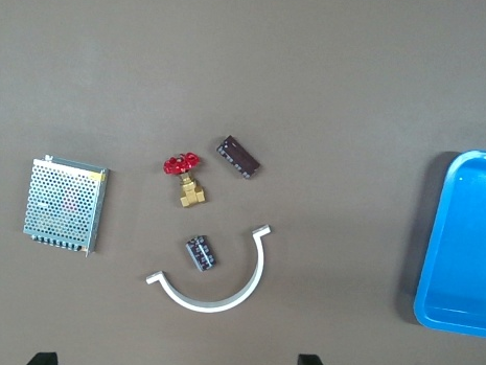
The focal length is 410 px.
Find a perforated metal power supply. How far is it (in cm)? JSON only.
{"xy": [66, 197], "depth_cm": 58.0}
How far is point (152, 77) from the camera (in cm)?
58.2
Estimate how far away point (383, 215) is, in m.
0.601
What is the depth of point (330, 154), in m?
0.590
